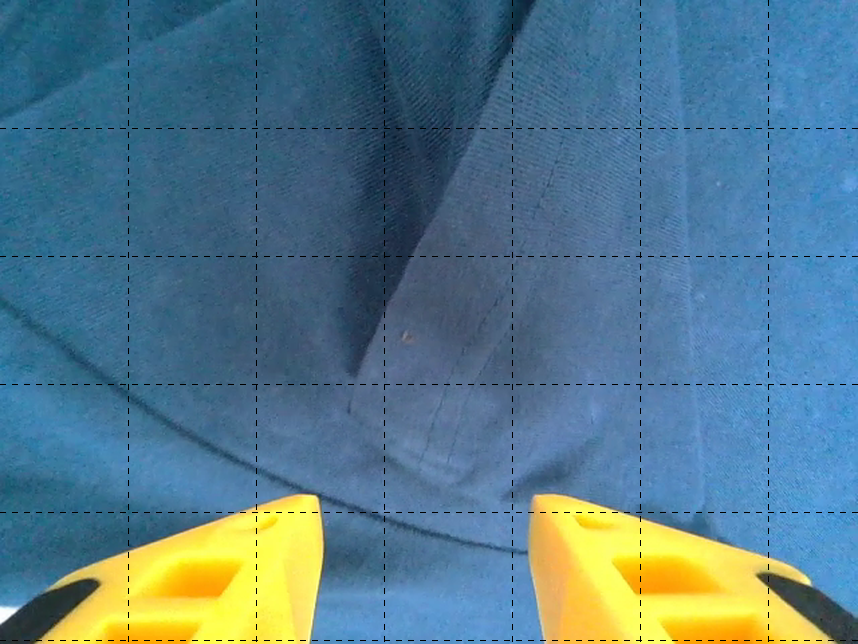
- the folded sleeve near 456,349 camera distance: 0.116 m
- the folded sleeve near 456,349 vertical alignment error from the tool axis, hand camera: 0.016 m up
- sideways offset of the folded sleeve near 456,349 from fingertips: 0.007 m to the right
